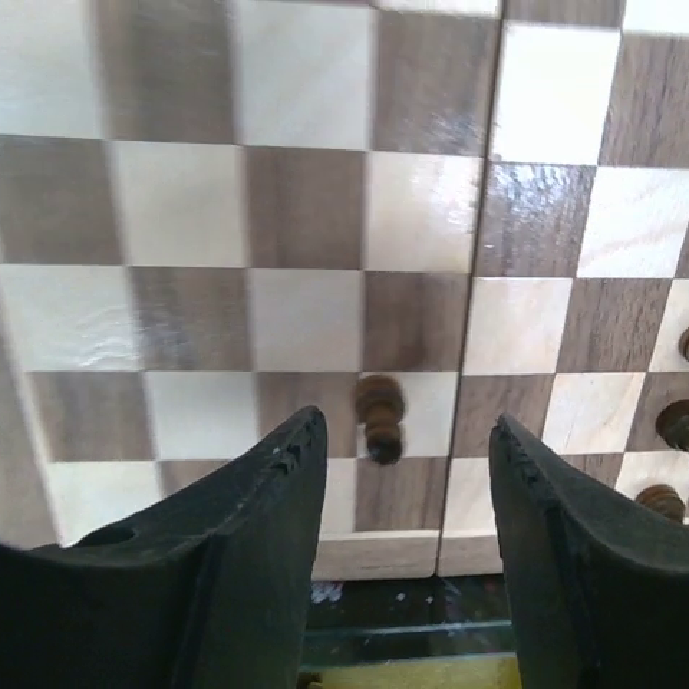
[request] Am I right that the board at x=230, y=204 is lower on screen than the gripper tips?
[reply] no
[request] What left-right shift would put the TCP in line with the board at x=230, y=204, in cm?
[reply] left by 4.2 centimeters
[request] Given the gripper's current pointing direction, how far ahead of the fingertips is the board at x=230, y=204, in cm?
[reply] 4.1 centimeters
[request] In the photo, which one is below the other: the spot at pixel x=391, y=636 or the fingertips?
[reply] the spot at pixel x=391, y=636
